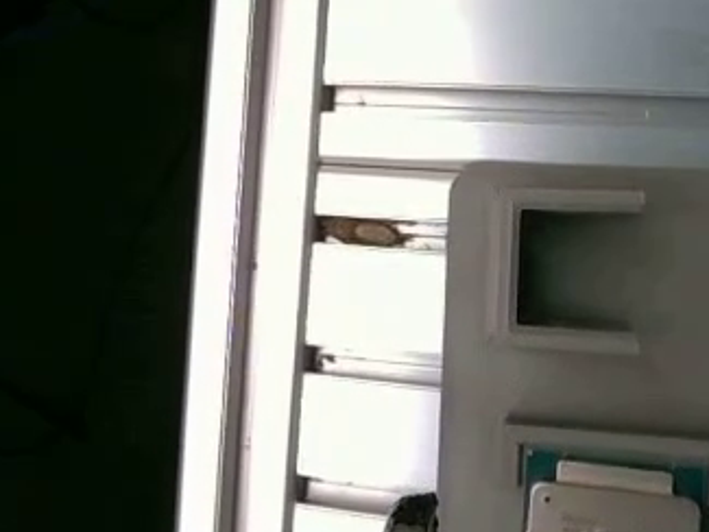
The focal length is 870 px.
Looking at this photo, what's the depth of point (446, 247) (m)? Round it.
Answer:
Its depth is about 0.25 m.
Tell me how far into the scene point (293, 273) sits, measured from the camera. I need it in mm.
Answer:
About 259 mm.
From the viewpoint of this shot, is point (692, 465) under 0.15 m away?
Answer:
Nope.
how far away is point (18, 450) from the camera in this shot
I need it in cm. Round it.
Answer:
Looks like 107 cm.
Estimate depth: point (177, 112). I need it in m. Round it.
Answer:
Estimated at 1.03 m.
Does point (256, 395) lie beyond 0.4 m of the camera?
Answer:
Nope.
